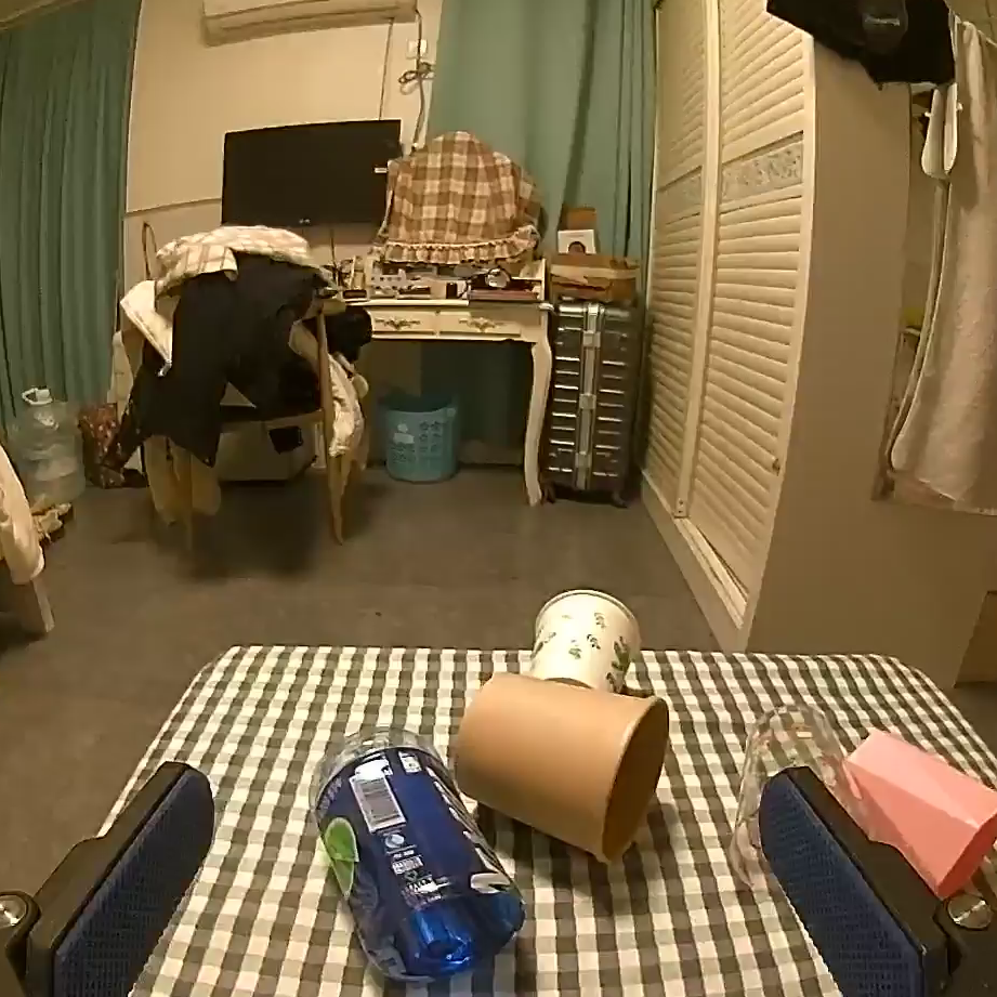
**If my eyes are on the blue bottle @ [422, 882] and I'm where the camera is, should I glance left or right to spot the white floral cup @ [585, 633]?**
right

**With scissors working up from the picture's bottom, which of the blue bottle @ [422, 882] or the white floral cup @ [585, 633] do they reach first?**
the blue bottle

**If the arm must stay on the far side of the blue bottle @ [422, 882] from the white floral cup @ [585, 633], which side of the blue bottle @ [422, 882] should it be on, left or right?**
left

